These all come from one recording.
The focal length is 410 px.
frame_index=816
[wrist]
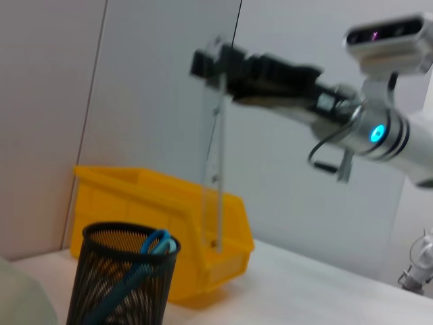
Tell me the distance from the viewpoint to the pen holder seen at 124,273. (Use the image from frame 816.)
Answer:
Approx. 315 mm
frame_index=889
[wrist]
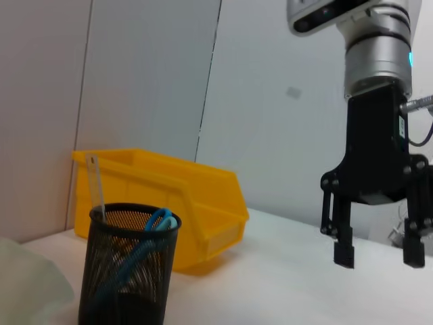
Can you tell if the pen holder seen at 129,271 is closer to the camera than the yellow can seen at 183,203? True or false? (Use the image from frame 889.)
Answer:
True
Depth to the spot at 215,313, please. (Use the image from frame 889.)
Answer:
Approx. 436 mm
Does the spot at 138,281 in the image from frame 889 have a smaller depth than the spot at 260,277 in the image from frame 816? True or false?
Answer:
True
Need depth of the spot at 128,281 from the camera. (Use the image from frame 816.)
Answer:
Approx. 317 mm
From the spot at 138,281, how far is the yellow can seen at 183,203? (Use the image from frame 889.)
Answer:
Approx. 146 mm
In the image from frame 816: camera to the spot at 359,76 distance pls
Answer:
Approx. 802 mm
